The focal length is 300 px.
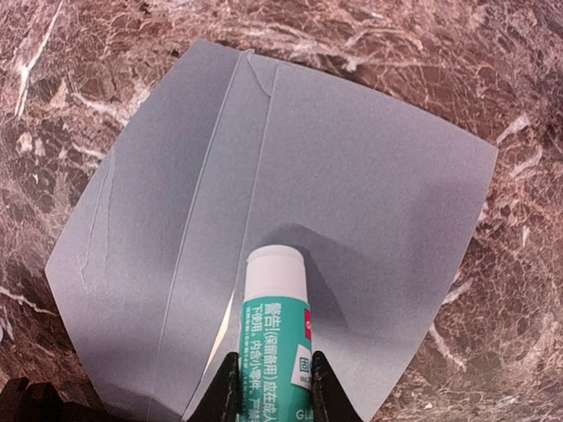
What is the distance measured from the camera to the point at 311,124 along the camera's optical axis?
10.7cm

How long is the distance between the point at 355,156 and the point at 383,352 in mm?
84

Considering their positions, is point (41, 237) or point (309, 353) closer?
point (309, 353)

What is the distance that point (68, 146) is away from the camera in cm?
12.1

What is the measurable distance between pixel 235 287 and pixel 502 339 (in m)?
0.132

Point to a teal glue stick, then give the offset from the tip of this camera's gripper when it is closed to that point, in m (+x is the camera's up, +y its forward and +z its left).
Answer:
(275, 304), offset (0.024, -0.005, 0.000)

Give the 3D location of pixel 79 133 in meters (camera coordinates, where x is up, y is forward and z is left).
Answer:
(0.037, 0.119, 0.091)

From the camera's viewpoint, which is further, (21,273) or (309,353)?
(21,273)

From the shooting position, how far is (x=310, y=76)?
0.105 m

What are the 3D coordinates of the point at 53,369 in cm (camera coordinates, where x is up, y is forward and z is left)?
(-10.5, 14.5, 14.7)

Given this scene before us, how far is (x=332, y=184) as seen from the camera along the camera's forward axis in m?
0.109

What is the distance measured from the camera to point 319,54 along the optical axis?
0.338 ft

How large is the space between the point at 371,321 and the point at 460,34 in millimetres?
126

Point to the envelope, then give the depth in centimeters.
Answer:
(370, 184), 10.7 centimeters

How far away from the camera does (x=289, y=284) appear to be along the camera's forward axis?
9.4cm

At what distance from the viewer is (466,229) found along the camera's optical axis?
0.345 feet

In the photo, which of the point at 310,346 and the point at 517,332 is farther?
the point at 517,332

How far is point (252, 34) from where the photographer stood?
10.5cm

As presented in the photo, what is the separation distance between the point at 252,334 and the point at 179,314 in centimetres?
5.4
